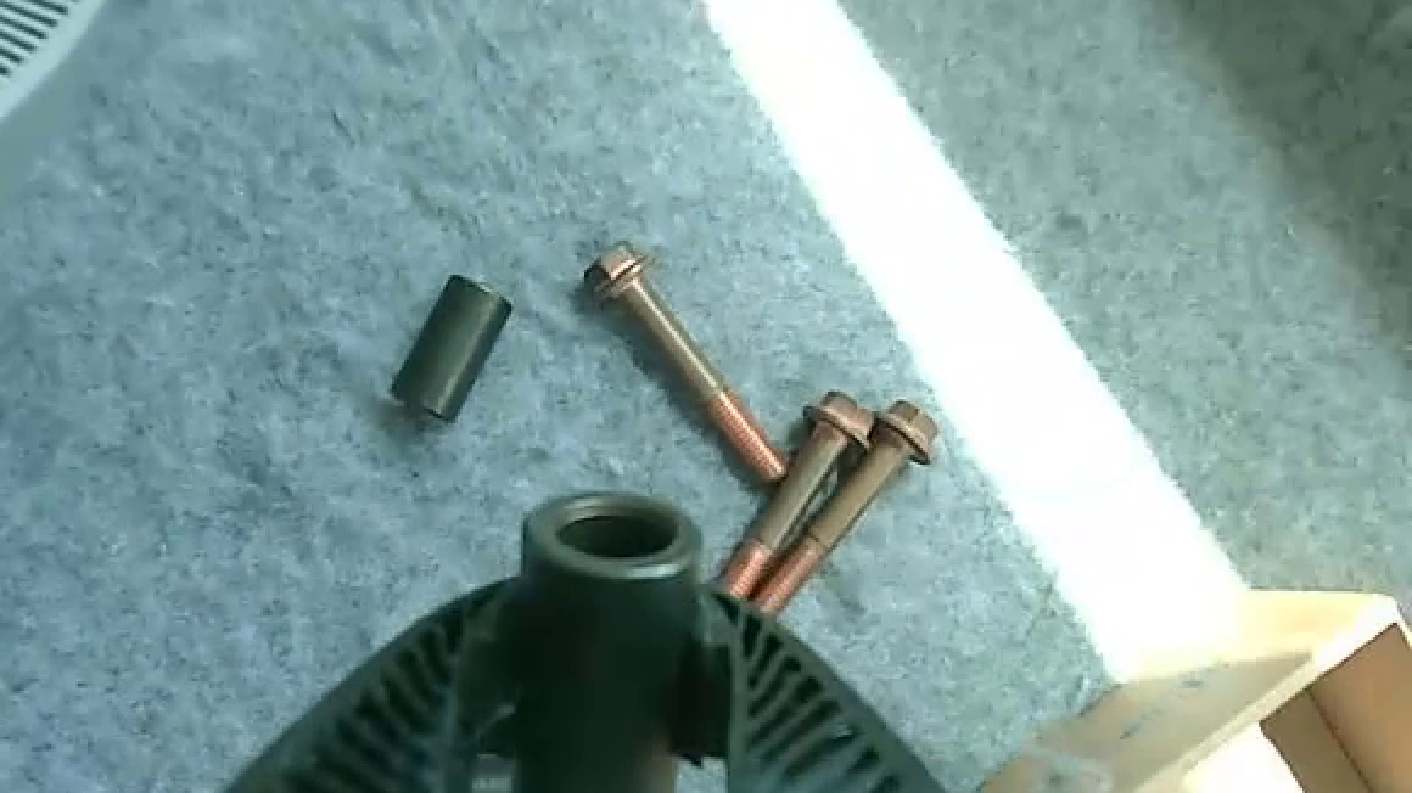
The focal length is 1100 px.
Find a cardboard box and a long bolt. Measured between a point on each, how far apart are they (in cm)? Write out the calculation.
Cardboard box: at (1296, 689), depth ≈ 26.0 cm
Long bolt: at (619, 280), depth ≈ 27.9 cm
Difference in the image plane ≈ 18.9 cm
Depth difference = 27.9 - 26.0 = 1.9 cm
Total distance = sqrt(difference in the image plane^2 + depth difference^2) = sqrt(18.9^2 + 1.9^2) = 19.0 cm
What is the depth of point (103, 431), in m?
0.265
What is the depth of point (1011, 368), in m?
0.314
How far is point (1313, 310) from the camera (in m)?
0.337
